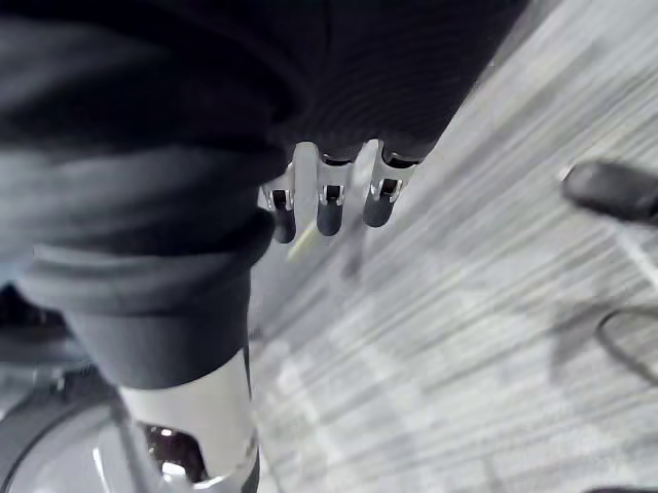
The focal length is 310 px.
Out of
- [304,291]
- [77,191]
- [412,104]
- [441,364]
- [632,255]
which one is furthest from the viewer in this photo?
[304,291]

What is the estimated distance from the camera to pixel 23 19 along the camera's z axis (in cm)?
3.1

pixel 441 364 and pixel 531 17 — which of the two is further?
pixel 441 364

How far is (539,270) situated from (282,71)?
1.962 ft

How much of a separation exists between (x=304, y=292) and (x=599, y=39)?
2.476 ft

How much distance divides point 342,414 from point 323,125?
923 mm

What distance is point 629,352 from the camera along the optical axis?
0.45 meters

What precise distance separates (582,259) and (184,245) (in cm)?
60.1

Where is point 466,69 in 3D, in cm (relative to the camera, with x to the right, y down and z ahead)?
(2.9, -3.7, 6.0)

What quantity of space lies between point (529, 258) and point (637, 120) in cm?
23.2

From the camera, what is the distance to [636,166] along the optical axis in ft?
1.37

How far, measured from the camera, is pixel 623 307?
0.45 m

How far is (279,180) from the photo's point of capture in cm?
13.2

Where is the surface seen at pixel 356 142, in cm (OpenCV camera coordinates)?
(0.9, -2.9, 7.5)

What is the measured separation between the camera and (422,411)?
69.4 centimetres

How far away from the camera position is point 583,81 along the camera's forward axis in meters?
0.44

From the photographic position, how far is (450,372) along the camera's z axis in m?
0.64

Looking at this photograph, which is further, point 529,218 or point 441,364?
point 441,364

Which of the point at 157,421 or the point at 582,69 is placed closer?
the point at 157,421

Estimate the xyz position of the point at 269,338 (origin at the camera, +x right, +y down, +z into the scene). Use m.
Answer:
(-0.165, 0.259, 1.025)

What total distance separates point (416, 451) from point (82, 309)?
840 millimetres

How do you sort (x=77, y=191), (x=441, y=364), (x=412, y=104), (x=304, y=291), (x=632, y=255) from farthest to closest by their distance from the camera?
(x=304, y=291)
(x=441, y=364)
(x=632, y=255)
(x=412, y=104)
(x=77, y=191)

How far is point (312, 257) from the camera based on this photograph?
84.5cm
